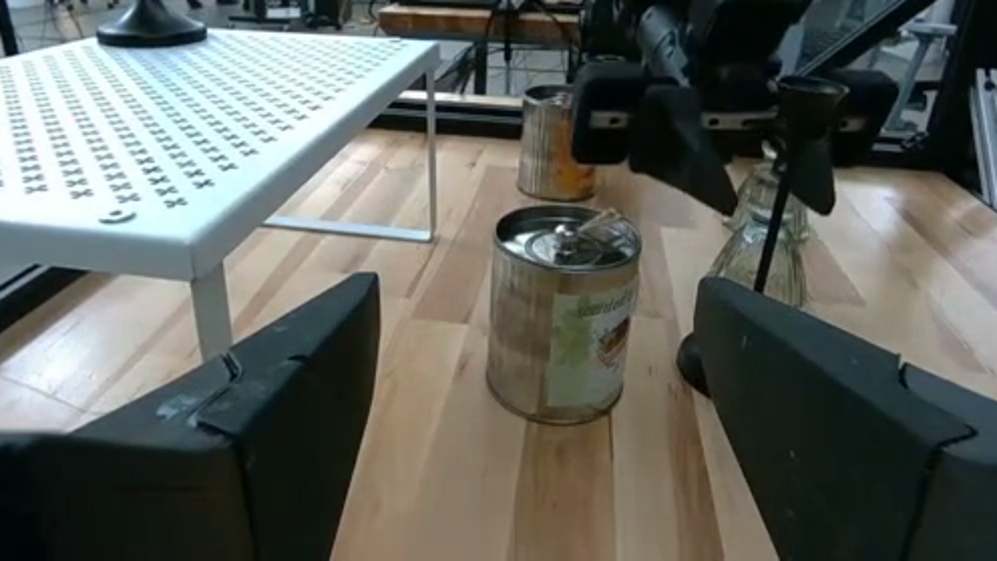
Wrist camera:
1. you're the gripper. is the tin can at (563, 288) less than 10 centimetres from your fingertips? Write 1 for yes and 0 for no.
0
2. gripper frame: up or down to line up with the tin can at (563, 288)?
down
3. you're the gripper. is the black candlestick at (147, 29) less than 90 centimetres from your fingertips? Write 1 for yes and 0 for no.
1
